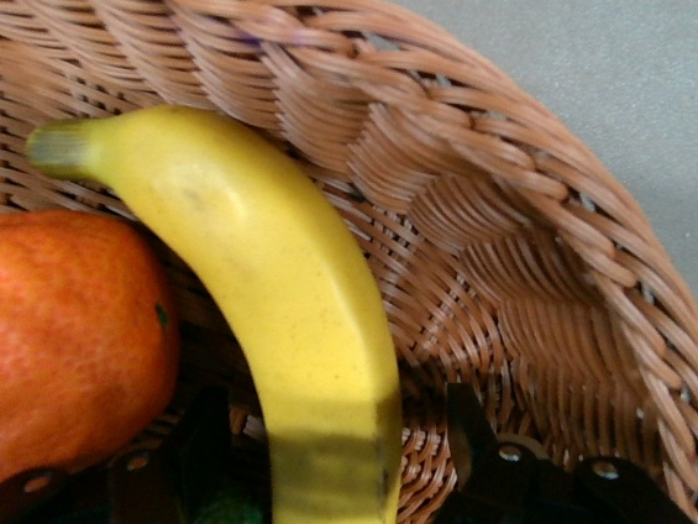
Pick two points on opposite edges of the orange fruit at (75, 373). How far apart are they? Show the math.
Real size: about 6.1 cm
Edge pixels: (75, 211), (75, 470)
Size in pixels = 470 - 211 = 259 px
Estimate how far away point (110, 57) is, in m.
0.13
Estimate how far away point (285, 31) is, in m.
0.09
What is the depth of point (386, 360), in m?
0.12
